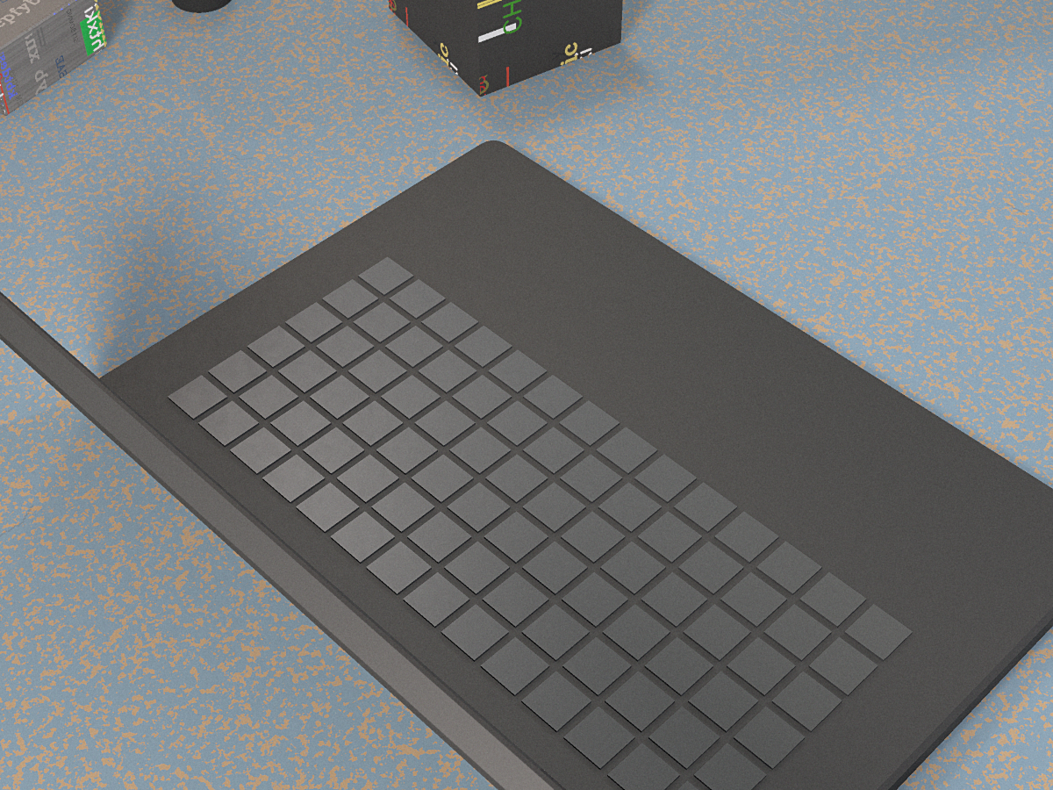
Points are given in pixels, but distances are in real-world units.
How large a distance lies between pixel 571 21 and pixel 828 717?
37.8cm

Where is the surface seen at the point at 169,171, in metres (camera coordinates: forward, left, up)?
(0.739, 0.159, 0.099)

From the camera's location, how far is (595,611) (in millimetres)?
558

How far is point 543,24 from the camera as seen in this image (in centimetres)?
76.7

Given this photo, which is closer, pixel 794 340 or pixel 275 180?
pixel 794 340

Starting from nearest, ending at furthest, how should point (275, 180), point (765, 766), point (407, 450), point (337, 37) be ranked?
point (765, 766) < point (407, 450) < point (275, 180) < point (337, 37)

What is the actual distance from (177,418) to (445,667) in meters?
0.15

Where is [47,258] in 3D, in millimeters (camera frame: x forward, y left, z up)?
(700, 202, 58)

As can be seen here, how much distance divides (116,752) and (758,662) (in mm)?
211

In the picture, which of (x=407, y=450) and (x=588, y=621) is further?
(x=407, y=450)

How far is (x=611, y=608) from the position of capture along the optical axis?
55.9 cm

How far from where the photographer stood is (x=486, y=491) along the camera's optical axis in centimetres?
59.4

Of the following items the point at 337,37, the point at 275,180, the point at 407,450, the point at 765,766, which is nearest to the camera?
the point at 765,766

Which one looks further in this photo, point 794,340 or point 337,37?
point 337,37

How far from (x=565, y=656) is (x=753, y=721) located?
6.5 cm

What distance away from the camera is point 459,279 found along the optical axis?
0.67 meters

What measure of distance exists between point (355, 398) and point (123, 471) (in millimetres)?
91

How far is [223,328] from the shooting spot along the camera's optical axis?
653 millimetres

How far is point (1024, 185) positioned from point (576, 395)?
243 mm

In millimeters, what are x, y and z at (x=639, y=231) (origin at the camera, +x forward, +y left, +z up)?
(692, -47, 68)

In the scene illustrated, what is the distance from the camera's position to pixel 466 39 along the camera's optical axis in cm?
76.2

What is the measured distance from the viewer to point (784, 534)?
582 millimetres

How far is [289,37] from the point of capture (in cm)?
80.9
